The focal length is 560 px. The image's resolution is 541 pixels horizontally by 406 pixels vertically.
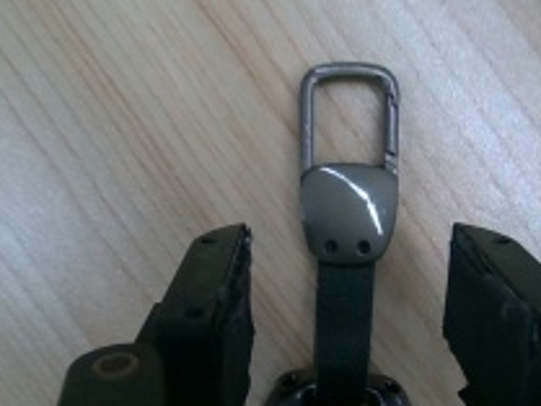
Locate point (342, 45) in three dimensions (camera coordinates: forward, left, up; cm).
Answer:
(12.5, -1.6, 3.5)

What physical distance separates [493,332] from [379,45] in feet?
0.232

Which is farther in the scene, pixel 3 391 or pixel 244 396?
pixel 3 391

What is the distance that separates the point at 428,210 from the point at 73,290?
0.083 meters

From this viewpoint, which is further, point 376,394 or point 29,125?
point 29,125

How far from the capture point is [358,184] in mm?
116

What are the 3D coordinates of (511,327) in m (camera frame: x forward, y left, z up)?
(0.073, -0.032, -0.017)

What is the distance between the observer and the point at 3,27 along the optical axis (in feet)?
0.435

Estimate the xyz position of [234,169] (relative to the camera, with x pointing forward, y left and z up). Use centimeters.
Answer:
(12.8, 0.8, 0.7)

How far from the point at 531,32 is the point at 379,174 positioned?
47mm

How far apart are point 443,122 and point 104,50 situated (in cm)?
7.7

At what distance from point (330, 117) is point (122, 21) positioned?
0.167 feet

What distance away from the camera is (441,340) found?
0.124 meters

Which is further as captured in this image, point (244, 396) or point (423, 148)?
point (423, 148)

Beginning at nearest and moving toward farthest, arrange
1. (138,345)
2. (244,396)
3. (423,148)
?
1. (138,345)
2. (244,396)
3. (423,148)

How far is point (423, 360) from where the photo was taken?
125mm

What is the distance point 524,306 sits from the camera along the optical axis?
70mm

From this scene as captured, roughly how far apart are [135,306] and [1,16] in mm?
72

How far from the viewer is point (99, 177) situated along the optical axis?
0.431 feet

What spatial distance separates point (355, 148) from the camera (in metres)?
0.125

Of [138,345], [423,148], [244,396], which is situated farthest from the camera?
[423,148]

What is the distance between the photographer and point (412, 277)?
0.125 metres

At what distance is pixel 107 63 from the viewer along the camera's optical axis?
0.428ft
